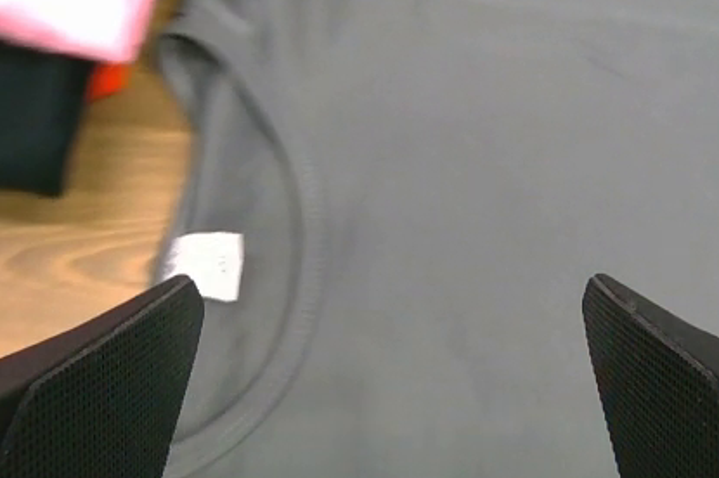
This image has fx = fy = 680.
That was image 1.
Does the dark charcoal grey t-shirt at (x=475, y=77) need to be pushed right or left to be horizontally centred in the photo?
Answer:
left
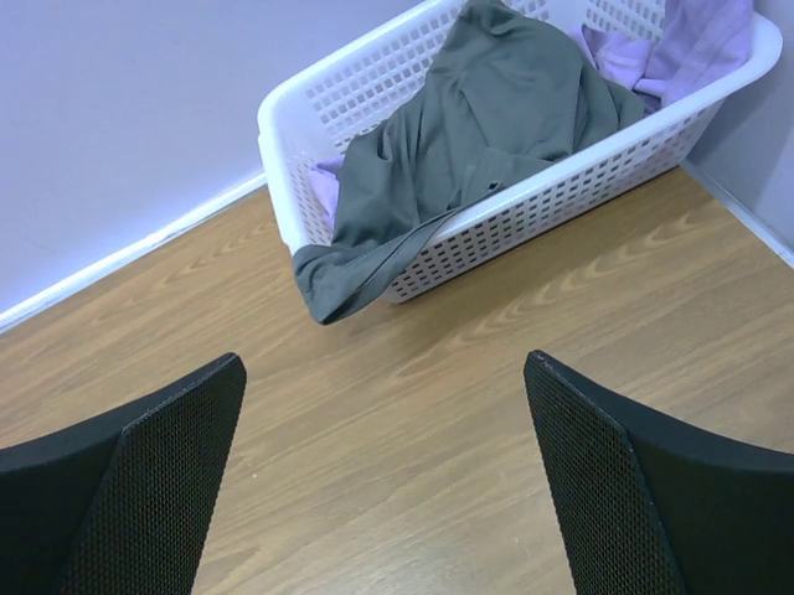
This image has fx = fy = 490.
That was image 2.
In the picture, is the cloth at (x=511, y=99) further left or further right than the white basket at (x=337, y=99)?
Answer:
right
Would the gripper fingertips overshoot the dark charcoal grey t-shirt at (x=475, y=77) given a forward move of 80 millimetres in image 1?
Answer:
no
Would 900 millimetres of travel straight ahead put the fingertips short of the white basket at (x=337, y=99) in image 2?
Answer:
no
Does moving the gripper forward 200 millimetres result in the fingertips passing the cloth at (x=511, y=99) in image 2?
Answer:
no
